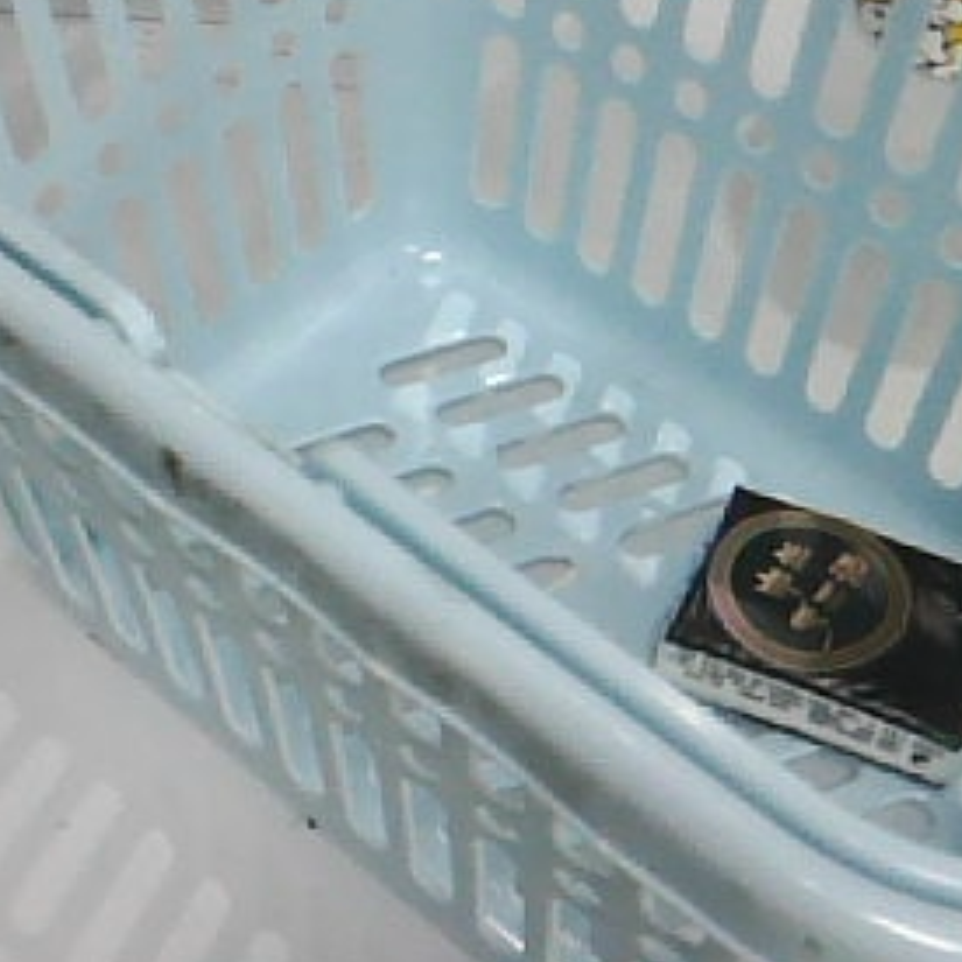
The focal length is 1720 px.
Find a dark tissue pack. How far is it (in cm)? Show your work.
Location: (827, 627)
Edges: (800, 731), (871, 534)
Apparent size = √((871 − 800)² + (731 − 534)²) = 209 px
Physical size ≈ 5.3 cm
Depth = focal length × physical size ÷ apparent size = 1720 × 5.3 ÷ 209 = 43.6 cm
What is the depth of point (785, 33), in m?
0.398
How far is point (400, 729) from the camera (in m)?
0.312
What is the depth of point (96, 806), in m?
0.418
